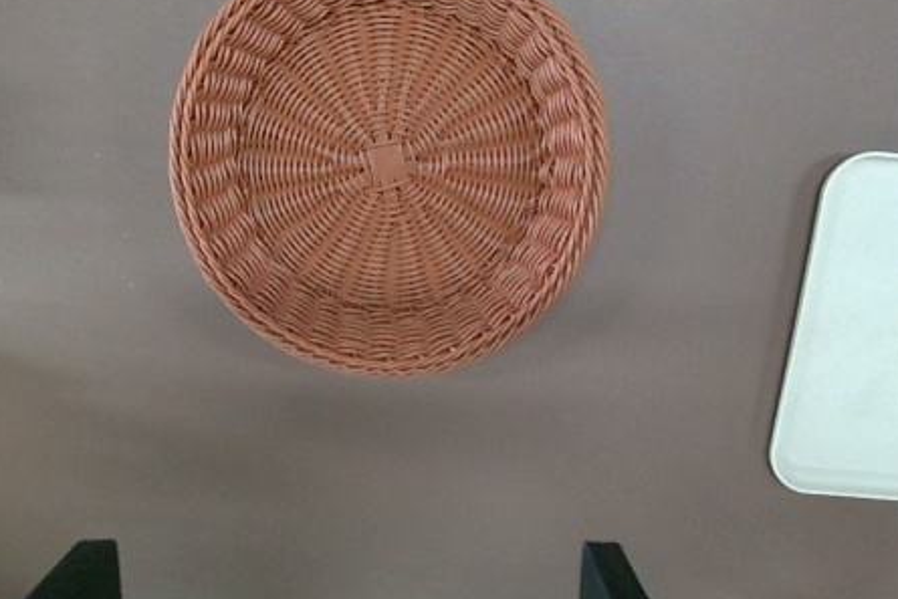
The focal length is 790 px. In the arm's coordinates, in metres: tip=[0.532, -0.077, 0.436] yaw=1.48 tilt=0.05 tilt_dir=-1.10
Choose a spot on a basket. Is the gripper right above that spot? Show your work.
Basket: pixel (390, 152)
Going straight down, the gripper lands at: (417, 265)
Error right in the picture ≈ -0.018 m
Error up in the picture ≈ 0.083 m
Picture right, in the arm's axes = (cos(yaw), sin(yaw)) = (cos(1.48), sin(1.48)) = (0.091, 0.996)
Picture up, in the arm's axes = (-sin(yaw), cos(yaw)) = (-0.996, 0.091)
Move = error right · picture right + error up · picture up = -0.018 · (0.091, 0.996) + 0.083 · (-0.996, 0.091) = (-0.084, -0.010) m
New position = tip + move = (0.532, -0.077) + (-0.084, -0.010) = (0.448, -0.087) m
Distance to move = √((-0.084)² + (-0.010)²) = 0.085 m
Lined up (within 0.02 m)? 0.085 ≥ 0.02, so no
